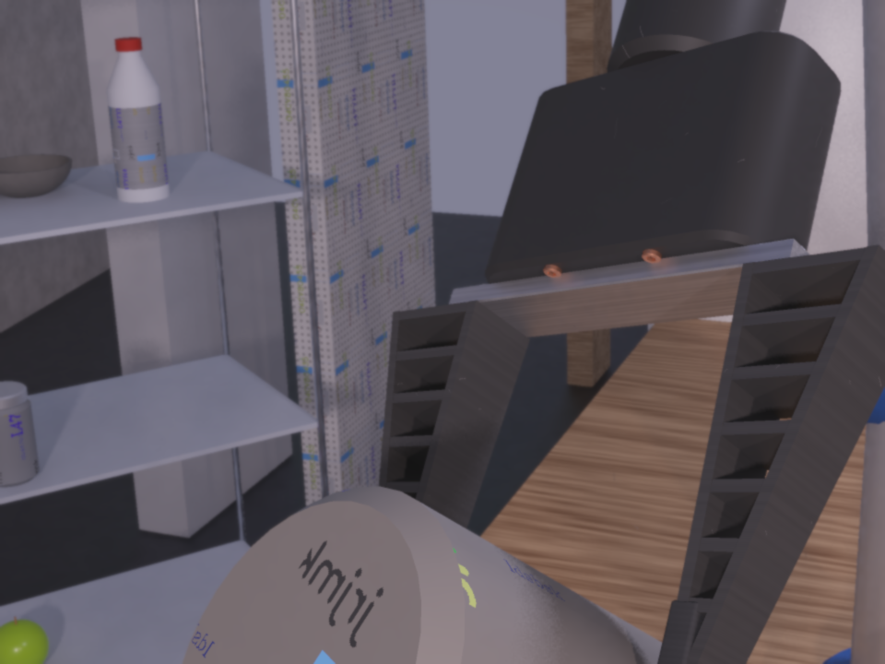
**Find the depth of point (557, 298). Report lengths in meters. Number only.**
0.39

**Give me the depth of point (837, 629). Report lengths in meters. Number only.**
0.73

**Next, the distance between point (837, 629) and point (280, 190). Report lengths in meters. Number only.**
1.07

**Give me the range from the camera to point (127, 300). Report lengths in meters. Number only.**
2.65

